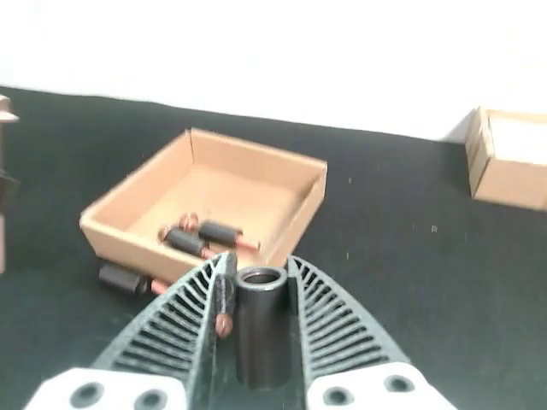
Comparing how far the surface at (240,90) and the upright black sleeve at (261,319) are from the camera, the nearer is the upright black sleeve at (261,319).
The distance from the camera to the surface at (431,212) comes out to 0.391 m.
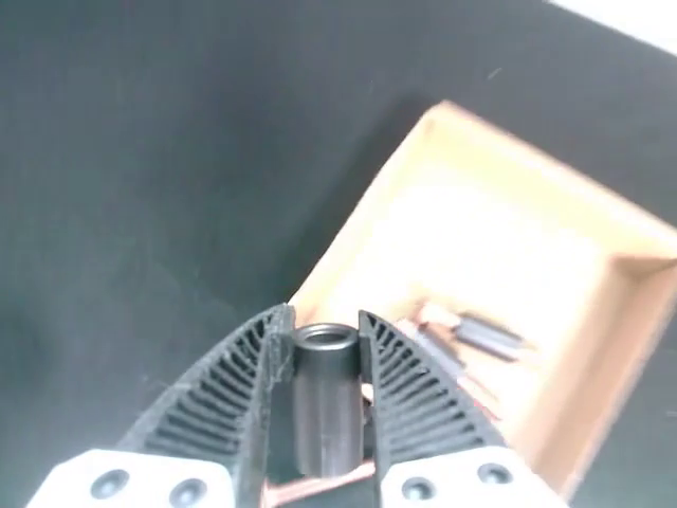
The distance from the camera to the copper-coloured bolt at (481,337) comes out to 0.276 m.
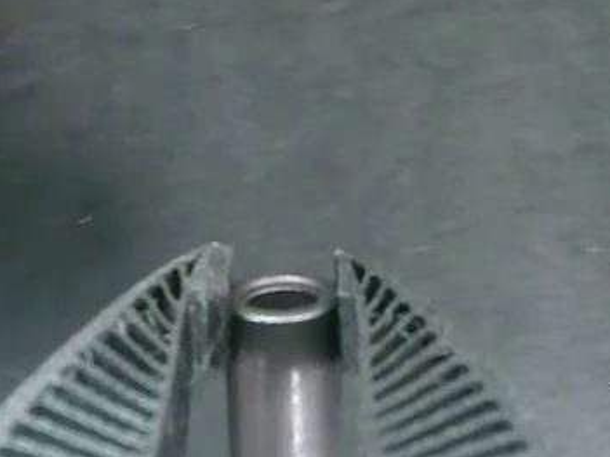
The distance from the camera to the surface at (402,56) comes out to 0.223 m.
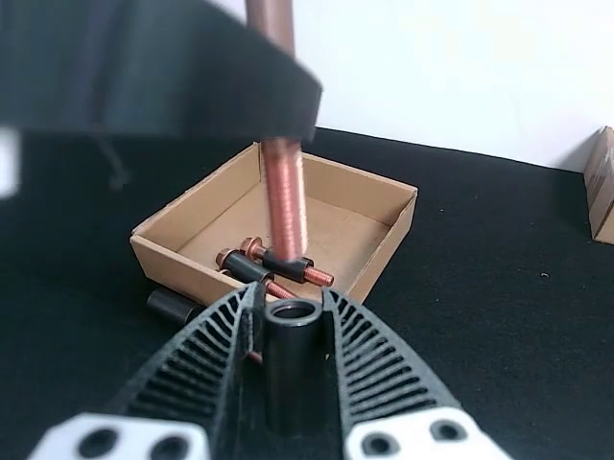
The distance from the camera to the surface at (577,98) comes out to 0.420 m.
